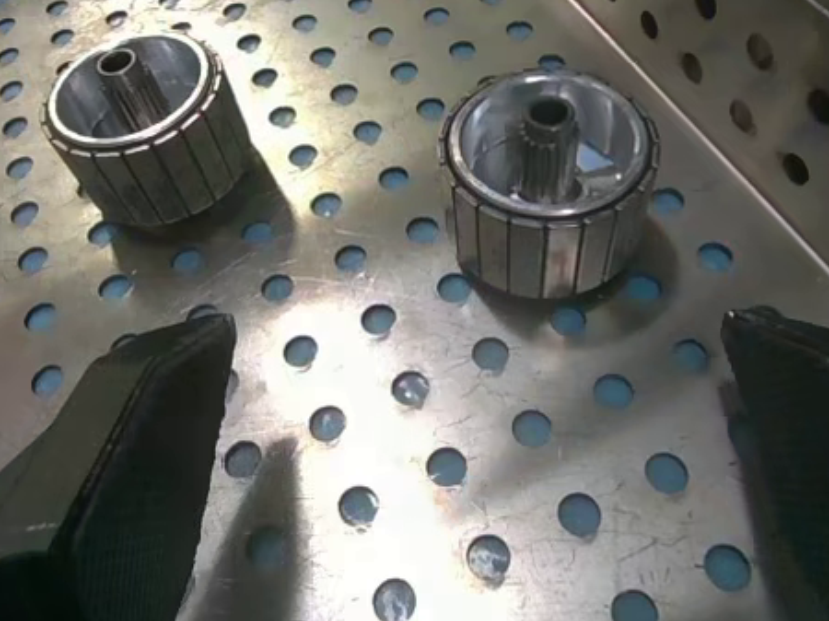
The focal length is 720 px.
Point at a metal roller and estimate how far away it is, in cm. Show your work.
Position in the image: (549, 153)
Endpoints: (548, 72), (548, 297)
Span in pixels = 297 − 72 = 225 px
Real span ≈ 3.9 cm
Distance = focal length × real span / span in pixels = 720 × 3.9 / 225 = 12.5 cm
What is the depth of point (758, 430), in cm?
9.4
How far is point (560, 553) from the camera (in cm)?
10.4
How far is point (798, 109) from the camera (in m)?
0.121
